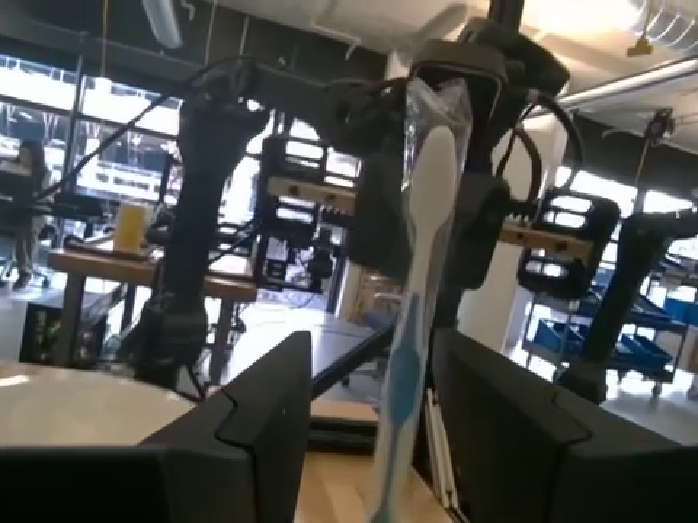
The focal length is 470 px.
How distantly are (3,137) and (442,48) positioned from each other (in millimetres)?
4634

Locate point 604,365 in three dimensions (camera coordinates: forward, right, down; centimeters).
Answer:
(73.2, 39.3, 16.1)

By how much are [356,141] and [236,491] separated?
32.0 centimetres

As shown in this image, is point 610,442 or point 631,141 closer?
point 610,442

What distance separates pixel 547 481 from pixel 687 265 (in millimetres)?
5753

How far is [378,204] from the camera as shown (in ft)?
0.745

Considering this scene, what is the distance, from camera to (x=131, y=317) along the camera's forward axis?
104.20 inches

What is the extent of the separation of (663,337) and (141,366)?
5478 mm

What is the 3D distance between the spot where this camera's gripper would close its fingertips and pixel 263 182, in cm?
16.6

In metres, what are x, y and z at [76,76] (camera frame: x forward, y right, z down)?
(3.809, -2.263, -1.537)

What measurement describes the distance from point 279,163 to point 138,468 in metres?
0.232

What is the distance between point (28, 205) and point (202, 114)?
355.8 cm

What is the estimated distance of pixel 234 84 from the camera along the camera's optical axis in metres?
0.484

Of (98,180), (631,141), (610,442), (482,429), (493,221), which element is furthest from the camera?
(631,141)

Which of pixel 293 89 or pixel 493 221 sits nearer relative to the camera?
pixel 493 221

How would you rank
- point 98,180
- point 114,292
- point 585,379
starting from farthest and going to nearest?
point 98,180
point 114,292
point 585,379

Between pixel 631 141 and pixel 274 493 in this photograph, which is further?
pixel 631 141

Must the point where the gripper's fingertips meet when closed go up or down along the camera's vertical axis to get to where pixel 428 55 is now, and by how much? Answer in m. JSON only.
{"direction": "up", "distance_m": 0.128}

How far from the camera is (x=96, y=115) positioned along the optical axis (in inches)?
151.28

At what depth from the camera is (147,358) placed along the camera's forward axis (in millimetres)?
561

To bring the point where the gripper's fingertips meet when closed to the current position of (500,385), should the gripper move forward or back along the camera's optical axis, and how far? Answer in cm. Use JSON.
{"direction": "back", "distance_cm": 3.4}

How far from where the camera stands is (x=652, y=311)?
4782 millimetres

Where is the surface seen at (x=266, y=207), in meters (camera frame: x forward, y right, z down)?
(0.257, -0.045, -0.030)

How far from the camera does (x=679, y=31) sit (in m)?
2.635

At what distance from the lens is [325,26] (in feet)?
13.365

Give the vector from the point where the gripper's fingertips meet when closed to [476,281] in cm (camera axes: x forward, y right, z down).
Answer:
(13.6, 5.9, -1.0)

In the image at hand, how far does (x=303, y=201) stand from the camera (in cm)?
25.5
